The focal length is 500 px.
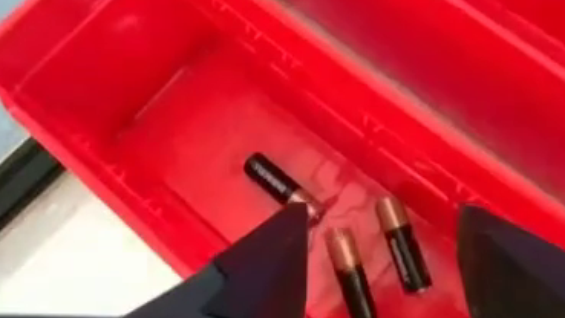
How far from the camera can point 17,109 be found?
20.2 cm

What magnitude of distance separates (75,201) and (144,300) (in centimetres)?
7.4

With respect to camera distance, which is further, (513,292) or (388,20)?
(388,20)

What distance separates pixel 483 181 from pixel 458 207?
0.124 ft

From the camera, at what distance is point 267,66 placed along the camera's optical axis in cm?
25.2

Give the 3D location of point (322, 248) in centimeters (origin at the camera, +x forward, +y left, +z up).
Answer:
(26.4, -2.2, -4.7)

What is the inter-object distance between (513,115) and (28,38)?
0.216m

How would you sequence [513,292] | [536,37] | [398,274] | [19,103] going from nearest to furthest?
[513,292] < [19,103] < [398,274] < [536,37]

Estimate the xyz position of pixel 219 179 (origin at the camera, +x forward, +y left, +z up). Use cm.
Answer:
(28.5, 3.5, -1.1)

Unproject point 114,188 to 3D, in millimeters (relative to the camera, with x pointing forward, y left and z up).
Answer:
(193, 63, -11)

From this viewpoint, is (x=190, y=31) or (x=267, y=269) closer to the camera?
(x=267, y=269)

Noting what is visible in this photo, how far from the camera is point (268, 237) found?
89mm

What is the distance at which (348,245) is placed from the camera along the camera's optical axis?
251mm

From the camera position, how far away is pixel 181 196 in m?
0.285

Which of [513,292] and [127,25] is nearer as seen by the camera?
[513,292]

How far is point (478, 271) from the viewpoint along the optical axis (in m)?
0.088

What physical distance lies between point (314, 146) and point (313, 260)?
0.209 feet

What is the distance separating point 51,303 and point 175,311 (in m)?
0.255

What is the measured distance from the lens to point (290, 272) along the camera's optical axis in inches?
3.36

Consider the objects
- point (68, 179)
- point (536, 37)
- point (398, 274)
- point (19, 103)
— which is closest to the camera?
point (19, 103)

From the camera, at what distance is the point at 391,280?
25.3cm

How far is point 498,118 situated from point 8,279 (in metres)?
0.278

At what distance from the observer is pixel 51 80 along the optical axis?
0.243m
